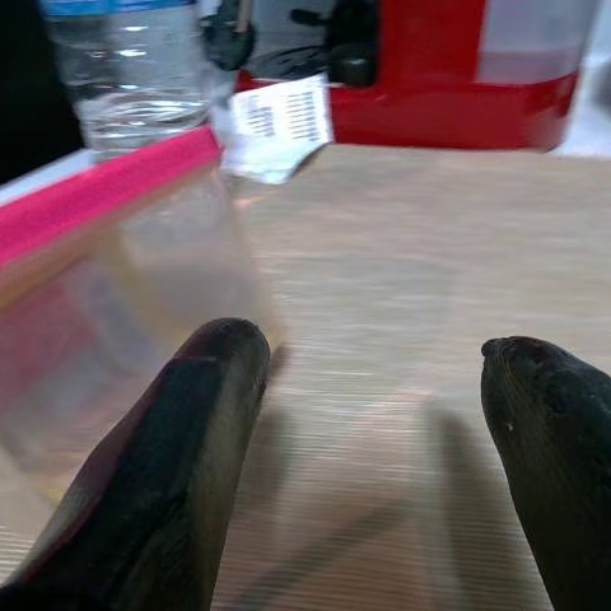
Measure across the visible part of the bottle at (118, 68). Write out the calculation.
Actual span ~ 6.1 cm
Edges: (64, 82), (201, 48)
Span in pixels = sqrt((201 - 64)**2 + (82 - 48)**2) = 141 px
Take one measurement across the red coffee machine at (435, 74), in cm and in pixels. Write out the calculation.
Actual span ~ 24.9 cm
Edges: (241, 74), (577, 74)
Span in pixels = 577 - 241 = 336 px
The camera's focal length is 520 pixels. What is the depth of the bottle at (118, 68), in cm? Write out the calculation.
Distance = focal length * actual span / span in pixels = 520 * 6.1 / 141 = 22.5 cm
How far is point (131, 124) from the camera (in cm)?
22.2
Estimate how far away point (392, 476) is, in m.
0.138
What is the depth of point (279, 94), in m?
0.366
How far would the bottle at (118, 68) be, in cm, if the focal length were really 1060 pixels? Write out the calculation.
Distance = focal length * actual span / span in pixels = 1060 * 6.1 / 141 = 45.9 cm
